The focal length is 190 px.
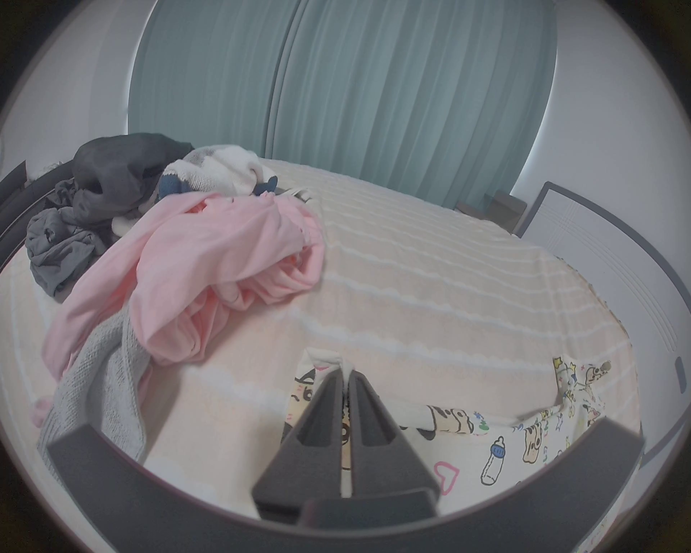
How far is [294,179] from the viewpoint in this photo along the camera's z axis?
0.583m

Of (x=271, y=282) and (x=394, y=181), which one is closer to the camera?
(x=271, y=282)

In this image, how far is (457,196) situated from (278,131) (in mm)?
1309

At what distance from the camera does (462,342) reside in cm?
19.6

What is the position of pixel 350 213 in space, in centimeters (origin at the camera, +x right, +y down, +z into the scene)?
(1.3, -15.0, 43.5)

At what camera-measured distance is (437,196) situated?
1.156 m

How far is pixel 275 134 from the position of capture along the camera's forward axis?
961mm

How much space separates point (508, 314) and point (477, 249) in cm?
29.2

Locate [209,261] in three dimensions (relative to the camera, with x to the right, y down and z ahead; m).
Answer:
(-0.080, -0.009, 0.096)

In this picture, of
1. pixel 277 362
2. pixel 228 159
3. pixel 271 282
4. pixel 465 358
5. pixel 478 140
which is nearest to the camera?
pixel 277 362

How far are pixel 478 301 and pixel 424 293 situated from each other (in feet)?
0.376

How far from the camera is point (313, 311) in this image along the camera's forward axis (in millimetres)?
185

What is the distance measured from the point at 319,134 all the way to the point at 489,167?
1.195m

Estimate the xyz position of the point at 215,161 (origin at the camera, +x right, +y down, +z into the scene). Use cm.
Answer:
(-16.9, -15.0, 19.0)

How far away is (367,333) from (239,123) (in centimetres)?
144.7

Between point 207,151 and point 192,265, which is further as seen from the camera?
point 207,151

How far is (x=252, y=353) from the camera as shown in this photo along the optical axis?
0.133 metres

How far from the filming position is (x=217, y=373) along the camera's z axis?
4.39 inches

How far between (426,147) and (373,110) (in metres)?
0.393

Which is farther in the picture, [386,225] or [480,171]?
[480,171]

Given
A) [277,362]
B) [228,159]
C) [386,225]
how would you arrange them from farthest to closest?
[386,225] > [228,159] > [277,362]

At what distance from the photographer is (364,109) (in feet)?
2.808

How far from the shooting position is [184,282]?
86 millimetres
